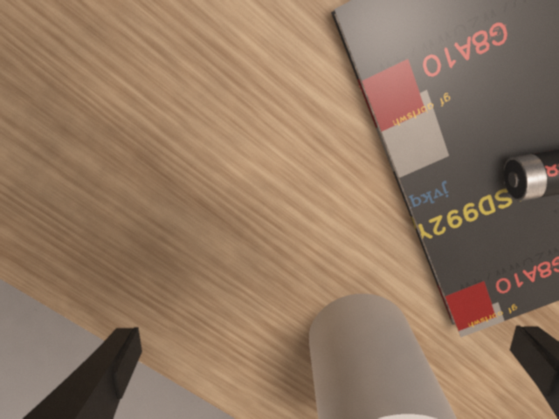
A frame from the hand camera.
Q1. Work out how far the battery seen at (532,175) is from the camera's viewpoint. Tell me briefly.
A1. Maybe 22.5 centimetres.

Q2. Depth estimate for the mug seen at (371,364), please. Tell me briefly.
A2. Close to 22.9 centimetres.

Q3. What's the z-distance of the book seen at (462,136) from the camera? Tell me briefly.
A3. About 24.2 centimetres from the camera.

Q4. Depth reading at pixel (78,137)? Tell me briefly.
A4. I'd say 25.6 centimetres.

